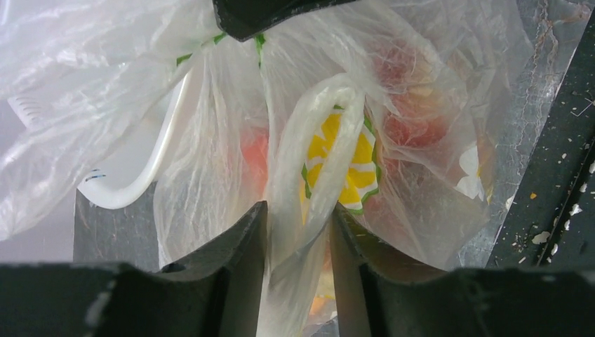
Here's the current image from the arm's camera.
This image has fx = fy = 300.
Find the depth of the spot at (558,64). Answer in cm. 21.7 centimeters
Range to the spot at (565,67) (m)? 0.215 meters
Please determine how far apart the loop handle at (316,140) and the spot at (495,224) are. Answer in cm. 19.9 centimeters
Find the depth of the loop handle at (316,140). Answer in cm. 13.0 centimeters
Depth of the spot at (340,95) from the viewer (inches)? 4.8 inches
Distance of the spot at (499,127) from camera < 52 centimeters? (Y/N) Y
